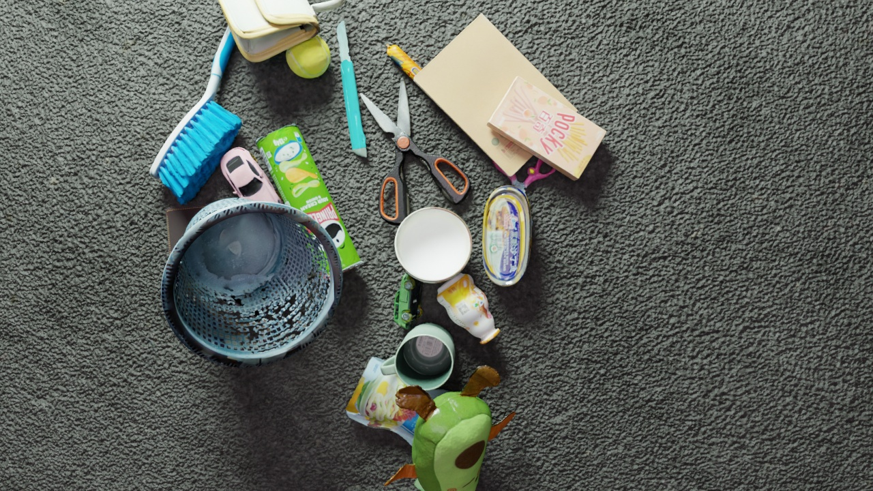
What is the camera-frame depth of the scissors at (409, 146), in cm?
96.0
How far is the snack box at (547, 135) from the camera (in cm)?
91.9
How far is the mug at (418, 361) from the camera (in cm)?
93.1
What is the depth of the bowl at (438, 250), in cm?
93.5
